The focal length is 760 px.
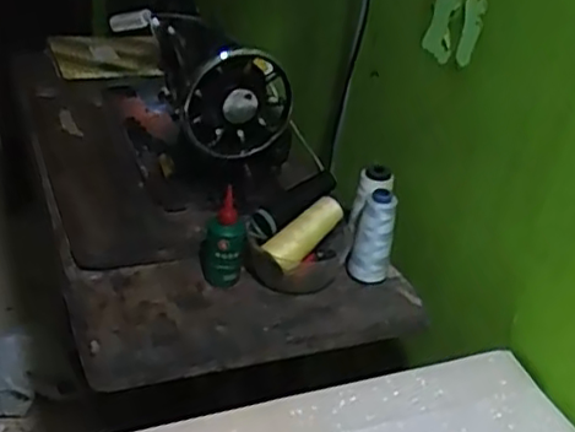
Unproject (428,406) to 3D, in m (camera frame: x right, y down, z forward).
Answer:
(0.133, 0.180, 0.720)

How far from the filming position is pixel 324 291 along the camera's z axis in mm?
876

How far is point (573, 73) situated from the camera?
2.197 ft

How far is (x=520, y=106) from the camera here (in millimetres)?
752

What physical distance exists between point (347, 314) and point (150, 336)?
215mm

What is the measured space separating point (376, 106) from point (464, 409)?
41.2 centimetres

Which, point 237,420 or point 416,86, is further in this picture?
point 416,86

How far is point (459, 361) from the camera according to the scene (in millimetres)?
770

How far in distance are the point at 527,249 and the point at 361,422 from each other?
241 mm

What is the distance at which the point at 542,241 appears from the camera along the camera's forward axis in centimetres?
74.1

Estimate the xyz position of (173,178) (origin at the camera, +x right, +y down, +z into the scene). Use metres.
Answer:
(-0.145, -0.047, 0.951)

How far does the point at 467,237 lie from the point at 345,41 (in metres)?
0.29

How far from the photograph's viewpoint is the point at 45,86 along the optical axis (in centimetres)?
121.0

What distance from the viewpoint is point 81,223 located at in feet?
2.97

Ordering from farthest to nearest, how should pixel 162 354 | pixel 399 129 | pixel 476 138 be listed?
pixel 399 129, pixel 476 138, pixel 162 354

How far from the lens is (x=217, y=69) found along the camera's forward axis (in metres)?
0.81

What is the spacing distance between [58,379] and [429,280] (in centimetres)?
87.2

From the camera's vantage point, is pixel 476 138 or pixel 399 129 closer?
pixel 476 138

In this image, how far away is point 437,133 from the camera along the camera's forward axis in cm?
89.9

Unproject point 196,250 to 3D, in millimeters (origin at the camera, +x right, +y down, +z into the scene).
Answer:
(-108, 41, 894)

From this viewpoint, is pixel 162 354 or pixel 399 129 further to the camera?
pixel 399 129

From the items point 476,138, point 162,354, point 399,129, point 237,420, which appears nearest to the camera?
point 237,420

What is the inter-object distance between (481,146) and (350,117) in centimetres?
21.9
